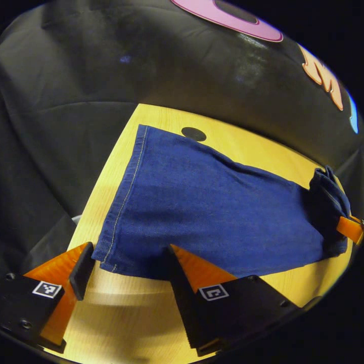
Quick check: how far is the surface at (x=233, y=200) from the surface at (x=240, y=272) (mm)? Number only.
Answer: 105
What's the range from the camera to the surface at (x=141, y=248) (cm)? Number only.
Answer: 12.1
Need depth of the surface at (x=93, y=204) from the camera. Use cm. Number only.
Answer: 14.5
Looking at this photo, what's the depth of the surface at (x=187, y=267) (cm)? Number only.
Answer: 9.1
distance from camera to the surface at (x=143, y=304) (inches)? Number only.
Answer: 3.6
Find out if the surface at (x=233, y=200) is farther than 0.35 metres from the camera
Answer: no
